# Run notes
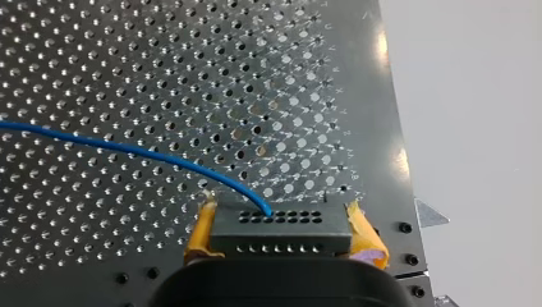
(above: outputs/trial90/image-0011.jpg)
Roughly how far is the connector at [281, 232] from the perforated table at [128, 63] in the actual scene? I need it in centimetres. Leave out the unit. 32.0
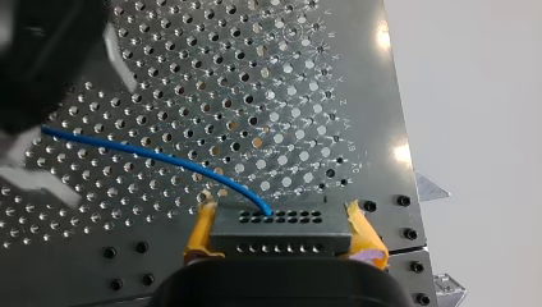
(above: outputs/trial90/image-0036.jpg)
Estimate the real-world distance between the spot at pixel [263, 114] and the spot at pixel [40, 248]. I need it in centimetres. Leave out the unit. 24.4
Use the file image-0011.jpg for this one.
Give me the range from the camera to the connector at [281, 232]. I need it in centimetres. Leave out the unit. 10.3
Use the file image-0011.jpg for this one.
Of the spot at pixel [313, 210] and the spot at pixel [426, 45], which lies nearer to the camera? spot at pixel [313, 210]
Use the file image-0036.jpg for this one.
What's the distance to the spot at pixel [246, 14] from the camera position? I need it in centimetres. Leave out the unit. 34.3
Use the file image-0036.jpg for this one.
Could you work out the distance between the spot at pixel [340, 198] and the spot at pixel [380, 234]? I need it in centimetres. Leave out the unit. 4.7
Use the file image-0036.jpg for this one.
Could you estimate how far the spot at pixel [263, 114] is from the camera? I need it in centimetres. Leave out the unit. 34.6
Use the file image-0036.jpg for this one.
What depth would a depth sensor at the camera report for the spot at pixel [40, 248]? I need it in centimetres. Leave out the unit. 36.2
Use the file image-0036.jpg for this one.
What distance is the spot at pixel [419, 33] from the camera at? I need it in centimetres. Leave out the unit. 34.7
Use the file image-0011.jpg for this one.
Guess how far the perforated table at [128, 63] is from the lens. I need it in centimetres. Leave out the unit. 36.7
